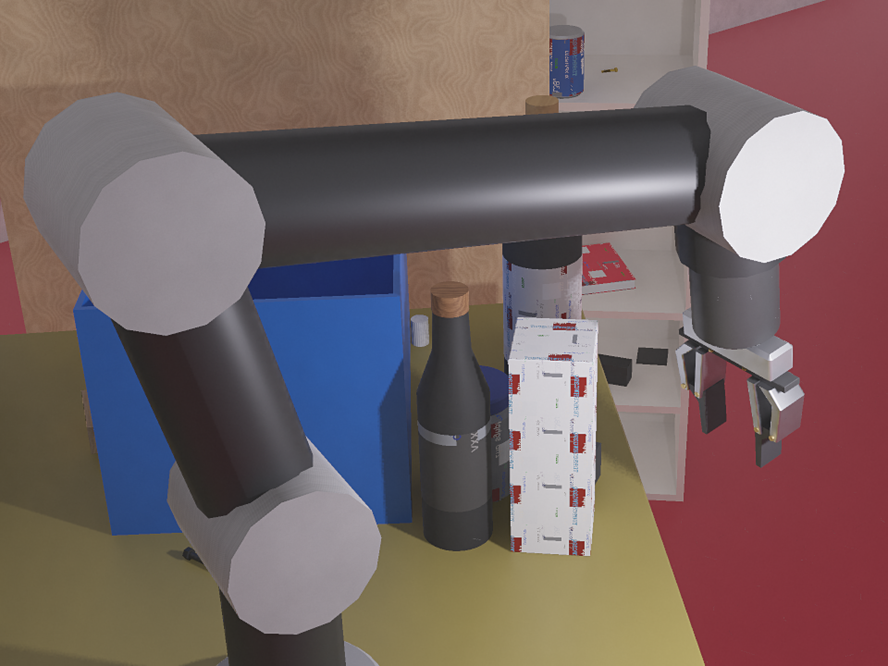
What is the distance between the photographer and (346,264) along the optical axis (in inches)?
61.23

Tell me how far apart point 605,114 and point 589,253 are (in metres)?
1.898

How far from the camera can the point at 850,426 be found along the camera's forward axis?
3.047m

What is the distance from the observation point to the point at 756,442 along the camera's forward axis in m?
1.110

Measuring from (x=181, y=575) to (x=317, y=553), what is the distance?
0.332m

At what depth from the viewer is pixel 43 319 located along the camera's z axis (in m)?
1.938

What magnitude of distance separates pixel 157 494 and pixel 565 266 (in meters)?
0.425

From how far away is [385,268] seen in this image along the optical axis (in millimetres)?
1559

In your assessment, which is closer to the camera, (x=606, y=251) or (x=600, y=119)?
(x=600, y=119)

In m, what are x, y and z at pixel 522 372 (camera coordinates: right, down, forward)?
(0.061, 0.031, 1.134)

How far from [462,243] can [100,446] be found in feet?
1.519

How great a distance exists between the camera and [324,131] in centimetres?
85.2

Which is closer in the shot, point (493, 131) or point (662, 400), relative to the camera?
point (493, 131)

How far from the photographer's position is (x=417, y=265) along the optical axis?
194.0 centimetres

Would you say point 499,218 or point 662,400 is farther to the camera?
point 662,400

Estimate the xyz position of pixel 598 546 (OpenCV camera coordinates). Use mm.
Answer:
(130, 179, 1222)

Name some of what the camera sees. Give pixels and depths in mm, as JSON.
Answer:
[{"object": "bottle", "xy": [454, 429], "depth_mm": 1165}, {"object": "cap", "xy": [419, 330], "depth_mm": 1529}]

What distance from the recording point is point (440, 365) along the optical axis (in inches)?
45.42
